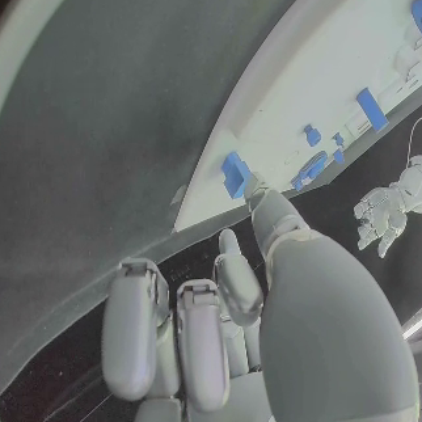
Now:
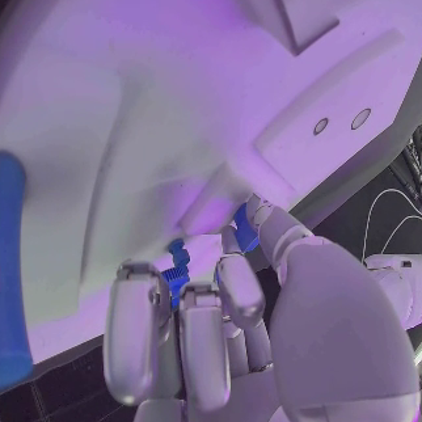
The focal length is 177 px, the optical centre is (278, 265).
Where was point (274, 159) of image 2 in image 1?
[380, 101]
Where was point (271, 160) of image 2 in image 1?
[379, 101]
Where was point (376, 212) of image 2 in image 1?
[418, 138]
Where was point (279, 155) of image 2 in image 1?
[382, 99]
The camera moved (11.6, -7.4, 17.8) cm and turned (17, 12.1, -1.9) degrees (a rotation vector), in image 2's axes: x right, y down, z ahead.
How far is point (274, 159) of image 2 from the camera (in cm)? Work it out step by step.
Match in image 1: (380, 101)
Lens distortion: too large to triangulate
Depth ≈ 10.7 cm
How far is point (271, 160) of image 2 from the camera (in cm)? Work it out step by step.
Match in image 1: (379, 101)
Lens distortion: too large to triangulate
Depth ≈ 10.6 cm
